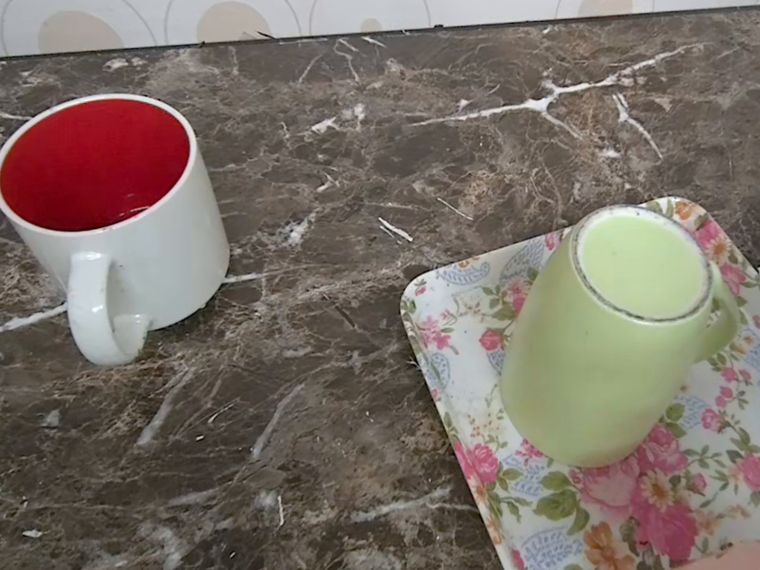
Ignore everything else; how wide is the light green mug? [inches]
2.9 inches or so.
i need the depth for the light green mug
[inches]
I'd say 8.6 inches.
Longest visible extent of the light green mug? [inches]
4.7 inches end to end.
